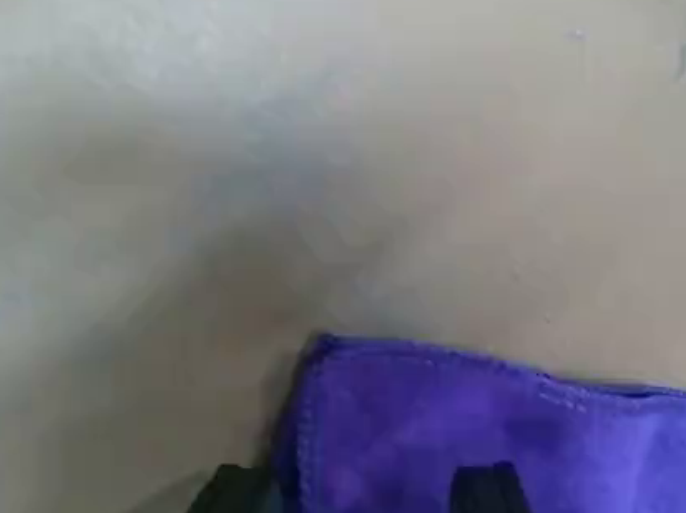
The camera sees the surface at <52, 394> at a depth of 0.159 m.
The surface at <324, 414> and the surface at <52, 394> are 0.066 m apart.
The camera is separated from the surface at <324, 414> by 0.172 m.
